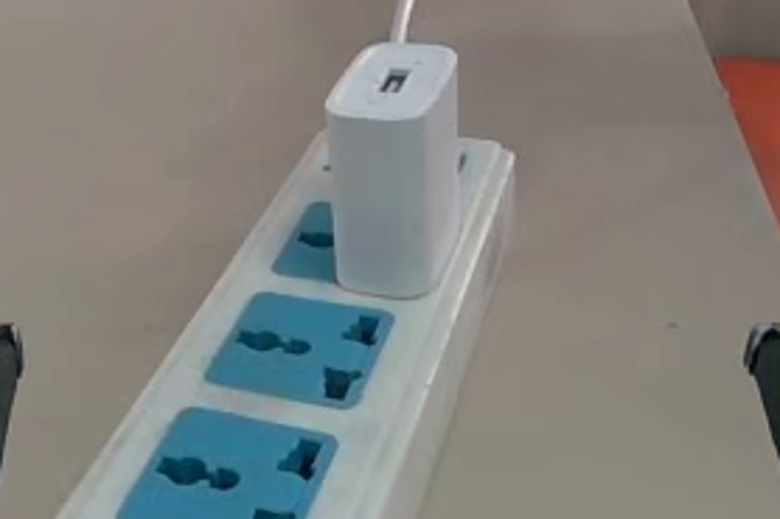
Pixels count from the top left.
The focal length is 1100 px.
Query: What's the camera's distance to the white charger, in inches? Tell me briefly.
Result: Around 9.1 in.
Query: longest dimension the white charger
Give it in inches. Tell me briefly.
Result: Roughly 2.3 in.
